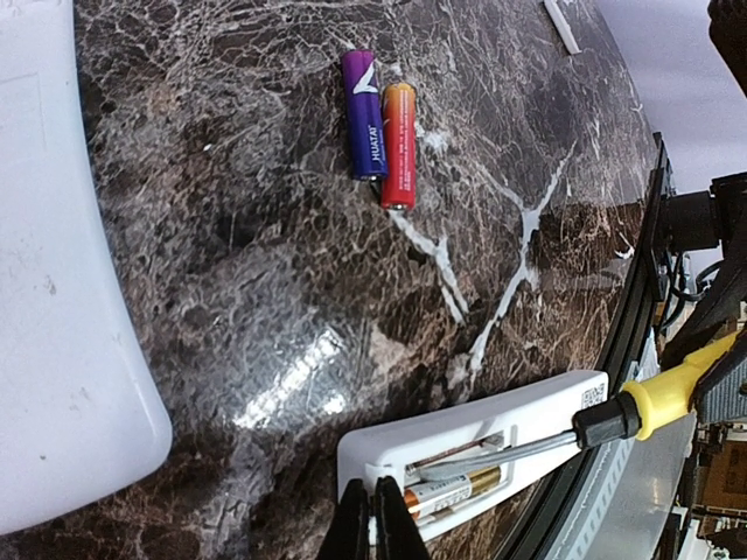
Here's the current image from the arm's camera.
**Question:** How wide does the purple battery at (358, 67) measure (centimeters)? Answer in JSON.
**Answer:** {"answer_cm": 1.0}

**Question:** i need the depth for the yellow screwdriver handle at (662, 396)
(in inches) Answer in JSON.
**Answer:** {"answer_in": 3.6}

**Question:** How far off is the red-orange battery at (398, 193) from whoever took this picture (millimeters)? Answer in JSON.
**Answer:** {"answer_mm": 117}

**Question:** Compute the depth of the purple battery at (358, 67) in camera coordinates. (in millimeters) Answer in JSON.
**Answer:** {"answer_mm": 111}

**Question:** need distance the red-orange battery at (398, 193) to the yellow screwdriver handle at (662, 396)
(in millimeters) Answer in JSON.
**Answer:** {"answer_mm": 100}

